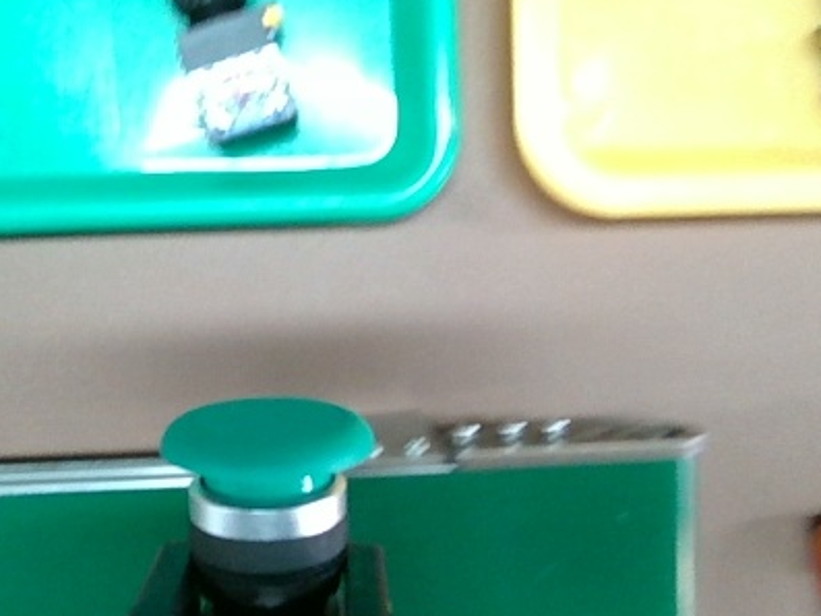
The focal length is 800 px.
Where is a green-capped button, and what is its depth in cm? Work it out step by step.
Location: (265, 449)
Edge pixels: (162, 452), (371, 452)
Span in the image = 371 - 162 = 209 px
Physical span ≈ 3.9 cm
Distance = focal length × physical span / span in the image = 800 × 3.9 / 209 = 14.9 cm
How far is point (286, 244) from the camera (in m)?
0.312
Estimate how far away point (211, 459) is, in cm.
14.4
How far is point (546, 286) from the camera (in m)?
0.313
